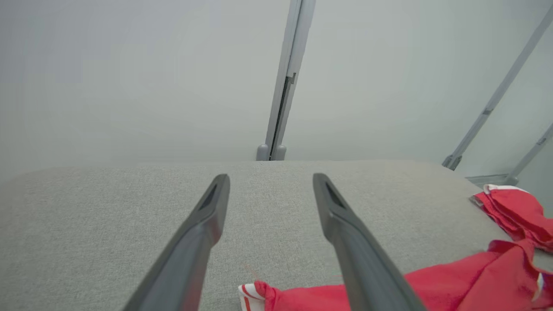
depth of the surface at 337,224
In metres, please.
0.076

Is the surface at 423,263 nearer to the point the photo was taken from than the surface at 90,246? Write 1 for yes and 0 for no.
0

For this image, determine the depth of the surface at 215,82. In metres, please.
0.622

At what distance from the camera does the surface at 107,27 appear? In metres, please.
0.483

Given the surface at 442,145 and the surface at 434,172, return the one closer to the camera.
surface at 434,172

